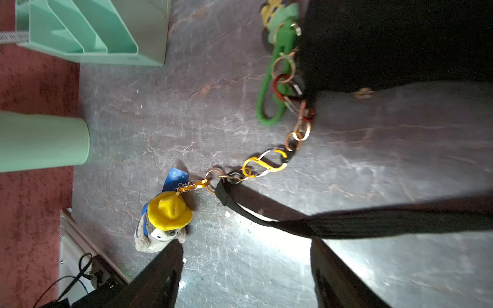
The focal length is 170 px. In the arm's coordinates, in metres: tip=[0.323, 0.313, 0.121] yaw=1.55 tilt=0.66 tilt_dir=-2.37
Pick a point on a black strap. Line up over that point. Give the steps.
Black strap: at (373, 222)
Going straight down, the gripper lands at: (292, 198)
Gap right in the image: about 0.073 m
Gap up in the image: about -0.009 m
Image right, in the arm's axes = (cos(yaw), sin(yaw)) = (cos(1.55), sin(1.55)) = (0.021, 1.000)
Image up, in the arm's axes = (-sin(yaw), cos(yaw)) = (-1.000, 0.021)
Move = gap right * image right + gap up * image up = 0.073 * (0.021, 1.000) + (-0.009) * (-1.000, 0.021) = (0.011, 0.073) m
Goal = tip + move = (0.323, 0.313) + (0.011, 0.073) = (0.334, 0.386) m
Distance to move = sqrt(0.011^2 + 0.073^2) = 0.074 m
Lined up to begin with (within 0.02 m)? 0.074 >= 0.02, so no
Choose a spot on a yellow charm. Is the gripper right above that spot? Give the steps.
Yellow charm: at (168, 211)
Going straight down, the gripper lands at: (292, 198)
Gap right in the image: about -0.145 m
Gap up in the image: about -0.024 m
Image right, in the arm's axes = (cos(yaw), sin(yaw)) = (cos(1.55), sin(1.55)) = (0.021, 1.000)
Image up, in the arm's axes = (-sin(yaw), cos(yaw)) = (-1.000, 0.021)
Move = gap right * image right + gap up * image up = -0.145 * (0.021, 1.000) + (-0.024) * (-1.000, 0.021) = (0.021, -0.146) m
Goal = tip + move = (0.323, 0.313) + (0.021, -0.146) = (0.344, 0.167) m
Distance to move = sqrt(0.021^2 + (-0.146)^2) = 0.148 m
Lined up (within 0.02 m)? 0.148 >= 0.02, so no
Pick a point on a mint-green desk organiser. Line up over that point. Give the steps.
Mint-green desk organiser: at (84, 31)
Going straight down, the gripper lands at: (292, 198)
Gap right in the image: about -0.349 m
Gap up in the image: about 0.240 m
Image right, in the arm's axes = (cos(yaw), sin(yaw)) = (cos(1.55), sin(1.55)) = (0.021, 1.000)
Image up, in the arm's axes = (-sin(yaw), cos(yaw)) = (-1.000, 0.021)
Move = gap right * image right + gap up * image up = -0.349 * (0.021, 1.000) + 0.240 * (-1.000, 0.021) = (-0.247, -0.344) m
Goal = tip + move = (0.323, 0.313) + (-0.247, -0.344) = (0.076, -0.031) m
Distance to move = sqrt((-0.247)^2 + (-0.344)^2) = 0.423 m
Lined up to begin with (within 0.02 m)? 0.423 >= 0.02, so no
